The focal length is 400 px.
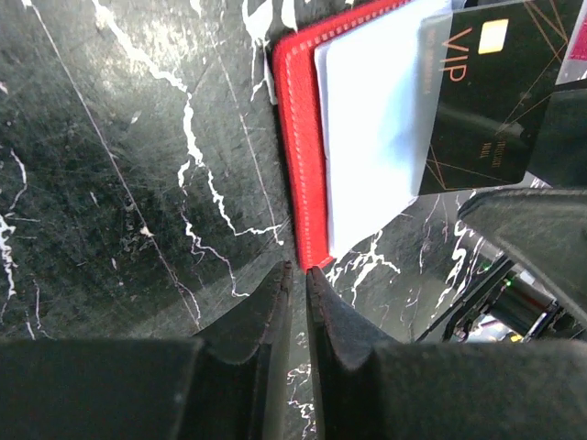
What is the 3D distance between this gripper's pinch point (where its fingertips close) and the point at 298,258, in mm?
24

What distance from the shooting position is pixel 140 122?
0.320 ft

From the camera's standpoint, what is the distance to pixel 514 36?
0.448 ft

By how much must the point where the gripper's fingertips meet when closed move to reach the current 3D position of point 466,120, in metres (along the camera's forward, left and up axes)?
(0.014, -0.071, 0.061)

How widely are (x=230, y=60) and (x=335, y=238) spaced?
0.290ft

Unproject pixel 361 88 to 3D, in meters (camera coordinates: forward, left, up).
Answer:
(0.132, -0.023, 0.044)

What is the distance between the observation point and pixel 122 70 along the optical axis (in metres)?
0.09

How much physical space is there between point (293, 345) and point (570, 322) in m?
0.39

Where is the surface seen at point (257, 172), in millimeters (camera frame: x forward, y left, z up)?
(132, 12, 16)

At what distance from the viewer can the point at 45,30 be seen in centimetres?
7.6

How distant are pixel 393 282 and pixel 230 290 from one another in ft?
0.48

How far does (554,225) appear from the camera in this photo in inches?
4.75

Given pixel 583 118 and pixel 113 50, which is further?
pixel 583 118

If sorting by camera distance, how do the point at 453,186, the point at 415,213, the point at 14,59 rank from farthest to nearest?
the point at 415,213 > the point at 453,186 > the point at 14,59

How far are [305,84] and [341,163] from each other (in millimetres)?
36

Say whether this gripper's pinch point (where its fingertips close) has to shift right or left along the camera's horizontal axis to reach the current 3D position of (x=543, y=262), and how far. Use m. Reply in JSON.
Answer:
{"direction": "right", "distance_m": 0.085}

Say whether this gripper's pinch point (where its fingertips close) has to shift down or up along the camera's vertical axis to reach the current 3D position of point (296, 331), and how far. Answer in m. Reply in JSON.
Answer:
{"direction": "down", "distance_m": 0.041}

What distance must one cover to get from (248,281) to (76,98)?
9.5cm

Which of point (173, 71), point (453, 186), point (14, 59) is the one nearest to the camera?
point (14, 59)

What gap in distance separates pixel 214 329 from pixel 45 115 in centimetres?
5.7

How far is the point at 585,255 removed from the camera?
126mm

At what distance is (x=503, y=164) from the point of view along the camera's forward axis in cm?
17.6

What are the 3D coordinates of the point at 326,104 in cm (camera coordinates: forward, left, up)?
(12.6, -1.1, 3.7)

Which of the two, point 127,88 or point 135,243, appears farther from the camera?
point 135,243

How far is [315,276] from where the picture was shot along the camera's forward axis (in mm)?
128

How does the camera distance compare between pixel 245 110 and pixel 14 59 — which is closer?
pixel 14 59

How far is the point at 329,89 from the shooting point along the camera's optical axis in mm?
123
